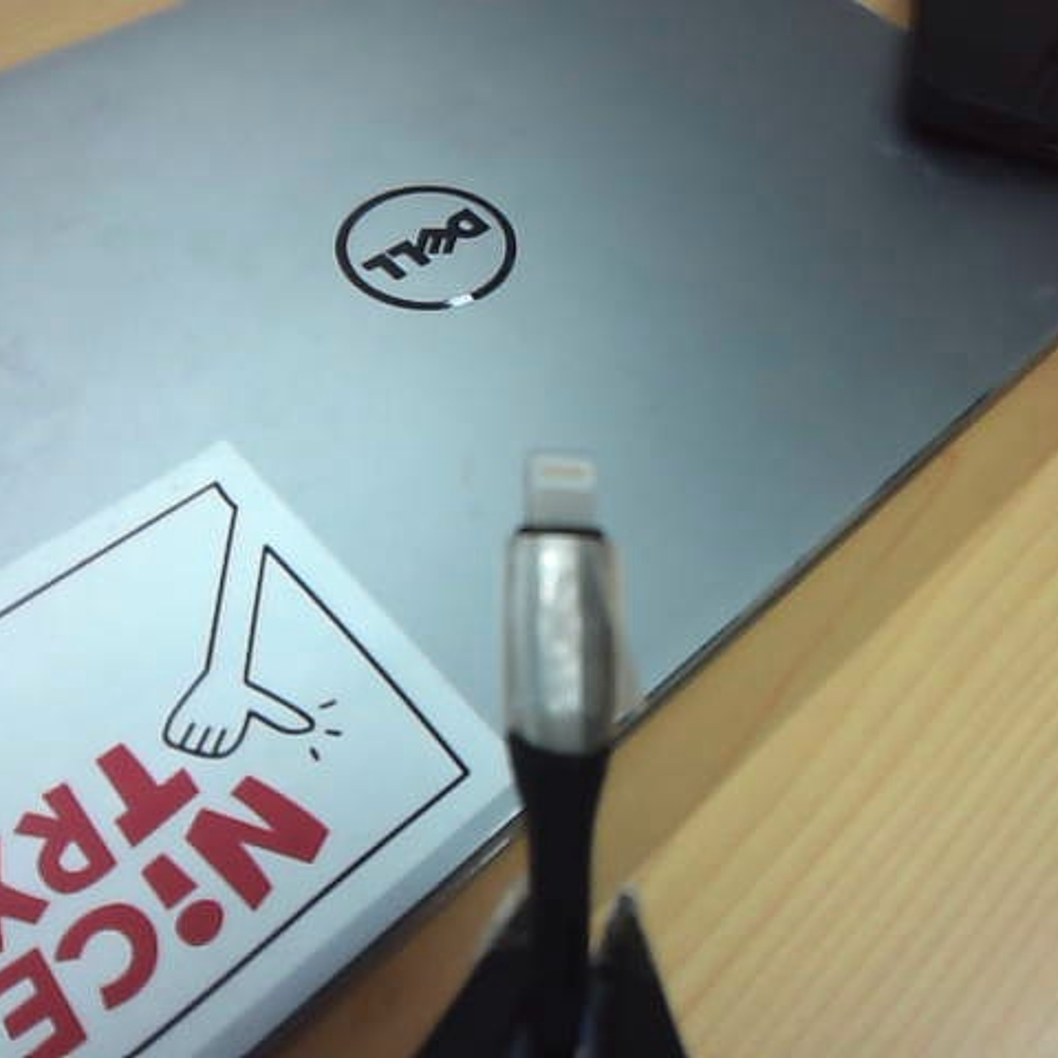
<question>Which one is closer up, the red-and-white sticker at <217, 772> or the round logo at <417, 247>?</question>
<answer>The closer one is the red-and-white sticker.</answer>
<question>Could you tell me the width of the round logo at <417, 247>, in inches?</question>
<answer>That'd be about 1.6 inches.</answer>
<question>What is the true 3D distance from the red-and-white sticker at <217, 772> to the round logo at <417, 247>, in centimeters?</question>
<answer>They're about 12.5 centimeters apart.</answer>
